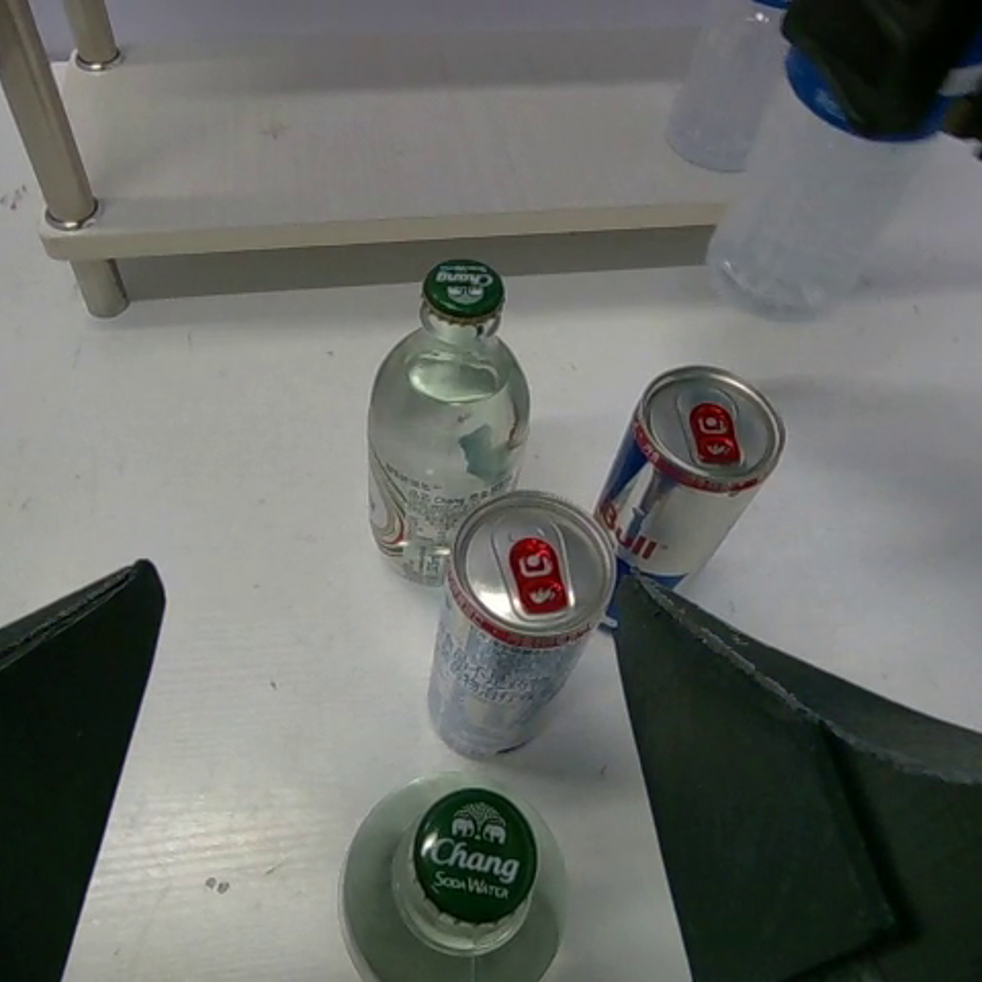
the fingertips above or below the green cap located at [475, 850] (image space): above
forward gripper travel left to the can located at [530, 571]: 0.059m
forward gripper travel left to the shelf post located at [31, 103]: 0.297m
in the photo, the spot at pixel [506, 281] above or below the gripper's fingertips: above
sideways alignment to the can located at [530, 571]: right by 0.040m
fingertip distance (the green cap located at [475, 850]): 0.063m
